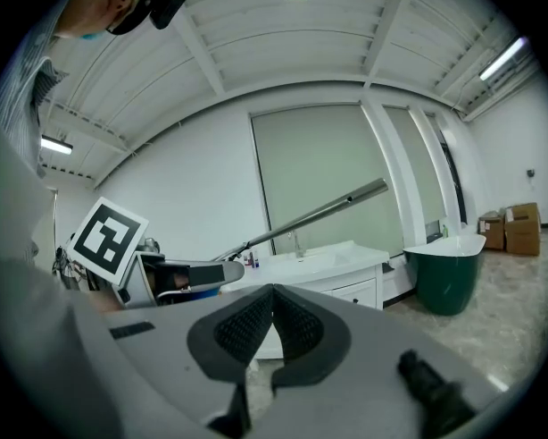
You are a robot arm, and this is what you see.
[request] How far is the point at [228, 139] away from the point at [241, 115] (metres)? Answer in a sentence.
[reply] distance from the point at [228, 139] to the point at [241, 115] is roughly 0.36 meters
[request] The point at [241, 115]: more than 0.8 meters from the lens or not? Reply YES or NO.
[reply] YES
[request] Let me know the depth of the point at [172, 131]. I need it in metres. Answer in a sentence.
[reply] Seen from the camera, the point at [172, 131] lies at a depth of 1.50 meters.
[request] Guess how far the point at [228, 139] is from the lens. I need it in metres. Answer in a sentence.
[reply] In this image, the depth of the point at [228, 139] is roughly 1.38 meters.
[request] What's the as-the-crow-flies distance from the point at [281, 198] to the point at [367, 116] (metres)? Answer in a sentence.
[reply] Going straight from the point at [281, 198] to the point at [367, 116] covers 1.69 meters.
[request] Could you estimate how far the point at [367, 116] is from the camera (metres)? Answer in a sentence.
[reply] The depth at the point at [367, 116] is 1.36 meters.
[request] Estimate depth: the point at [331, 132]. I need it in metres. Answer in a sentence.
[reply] The depth at the point at [331, 132] is 1.42 meters.
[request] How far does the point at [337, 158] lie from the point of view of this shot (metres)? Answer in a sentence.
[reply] The range from the camera to the point at [337, 158] is 1.40 meters.
